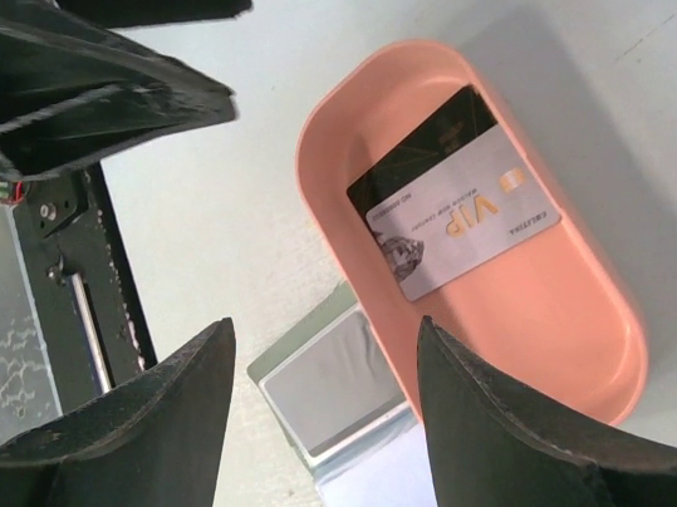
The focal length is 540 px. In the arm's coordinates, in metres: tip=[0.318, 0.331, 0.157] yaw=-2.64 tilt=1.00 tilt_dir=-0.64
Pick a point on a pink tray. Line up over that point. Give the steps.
Pink tray: pixel (538, 309)
Where the gripper would land: (476, 301)
Gap right in the image: about 0.029 m
Gap up in the image: about -0.002 m
Image right, in the arm's axes = (cos(yaw), sin(yaw)) = (cos(-2.64), sin(-2.64)) = (-0.877, -0.481)
Image up, in the arm's axes = (-sin(yaw), cos(yaw)) = (0.481, -0.877)
Move = gap right * image right + gap up * image up = 0.029 * (-0.877, -0.481) + (-0.002) * (0.481, -0.877) = (-0.026, -0.012) m
Goal = tip + move = (0.318, 0.331) + (-0.026, -0.012) = (0.292, 0.319) m
Distance to move = sqrt((-0.026)^2 + (-0.012)^2) = 0.029 m
Lined up already (within 0.02 m)? 0.029 >= 0.02, so no
